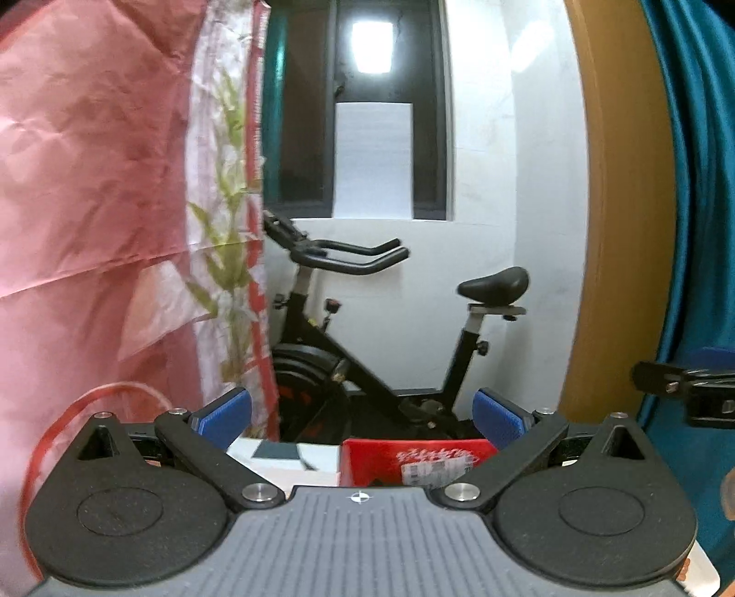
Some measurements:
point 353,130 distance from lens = 52.5 inches
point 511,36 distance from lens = 38.9 inches
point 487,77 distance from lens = 43.4 inches
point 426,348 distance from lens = 54.7 inches
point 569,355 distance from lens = 33.0 inches
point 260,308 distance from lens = 37.1 inches
